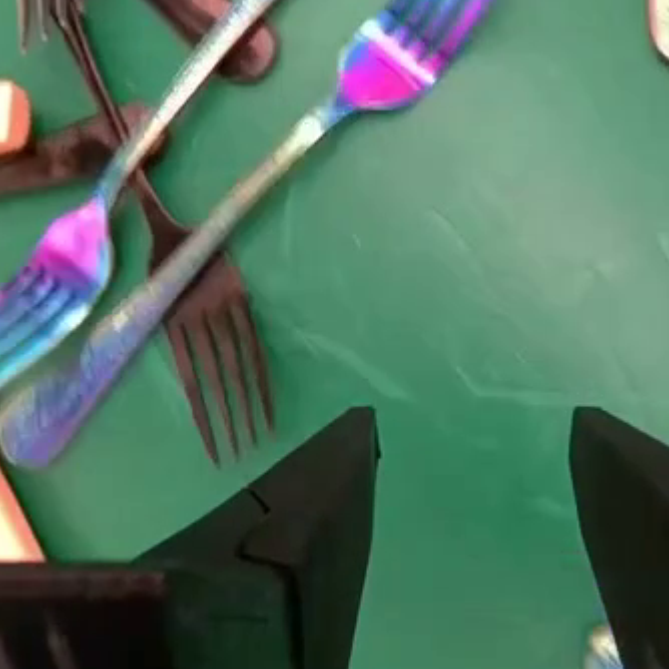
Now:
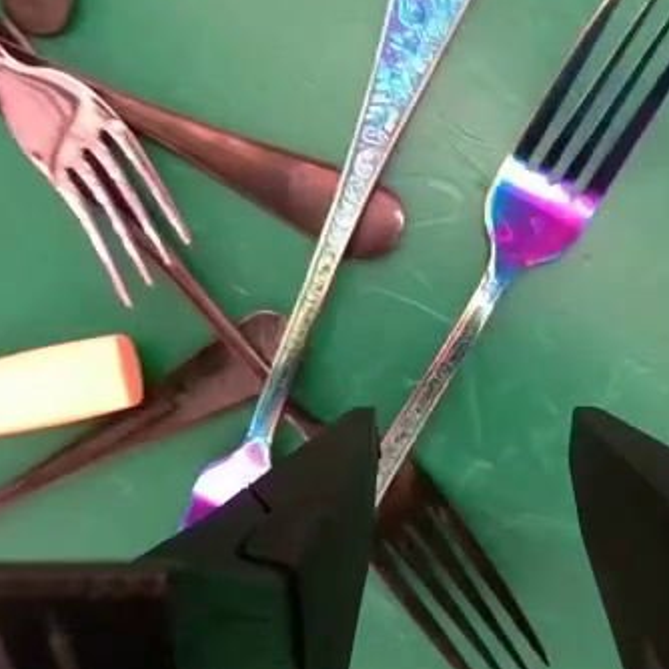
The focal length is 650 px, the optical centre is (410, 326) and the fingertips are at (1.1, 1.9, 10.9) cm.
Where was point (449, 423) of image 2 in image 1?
[265, 233]
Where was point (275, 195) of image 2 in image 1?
[178, 13]
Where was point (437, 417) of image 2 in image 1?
[253, 222]
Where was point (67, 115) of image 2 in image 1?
out of view
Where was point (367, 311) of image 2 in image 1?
[226, 124]
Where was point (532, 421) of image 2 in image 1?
[336, 248]
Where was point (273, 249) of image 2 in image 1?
[164, 56]
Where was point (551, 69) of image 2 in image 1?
out of view
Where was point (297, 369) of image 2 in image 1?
[149, 154]
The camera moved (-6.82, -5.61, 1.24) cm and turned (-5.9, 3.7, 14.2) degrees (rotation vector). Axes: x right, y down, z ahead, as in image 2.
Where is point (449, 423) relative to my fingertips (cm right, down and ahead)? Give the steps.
Same point in image 1: (265, 233)
Lens distortion: small
With the camera's turn undone = (265, 233) rotated by (5.9, -3.7, -14.2) degrees = (190, 207)
Shift in x = 190 - 449 = -259 px
Pixels from centre = 190 - 410 = -220 px
Depth = (focal length * move right - pixels from centre * move ahead) / shift = (650 * (-6.82) - (-220) * 1.24) / (-259) = (-4433 - (-272.8)) / (-259) = -4160.2 / (-259) = 16.1 cm
Right of the camera = (x - centre x) * depth / focal length = (449 - 410) * 16.1 / 650 = 1.0 cm
Down from the camera = (y - centre y) * depth / focal length = (423 - 326) * 16.1 / 650 = 2.4 cm
Offset = (right, down, depth) - fingertips = (1.0, 2.4, 16.1) - (1.1, 1.9, 10.9) = (-0.1, 0.5, 5.2) cm
Between the fingers? no
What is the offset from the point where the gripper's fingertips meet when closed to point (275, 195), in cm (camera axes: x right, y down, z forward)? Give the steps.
Same point in image 1: (178, 13)
Lens distortion: small
With the camera's turn undone = (178, 13) rotated by (5.9, -3.7, -14.2) degrees = (31, -5)
Shift in x = 31 - 275 = -244 px
Pixels from centre = 31 - 410 = -379 px
Depth = (focal length * move right - pixels from centre * move ahead) / shift = (650 * (-6.82) - (-379) * 1.24) / (-244) = (-4433 - (-469.96)) / (-244) = -3963.04 / (-244) = 16.2 cm
Right of the camera = (x - centre x) * depth / focal length = (275 - 410) * 16.2 / 650 = -3.4 cm
Down from the camera = (y - centre y) * depth / focal length = (195 - 326) * 16.2 / 650 = -3.3 cm
Offset = (right, down, depth) - fingertips = (-3.4, -3.3, 16.2) - (1.1, 1.9, 10.9) = (-4.5, -5.2, 5.3) cm
Between the fingers? no
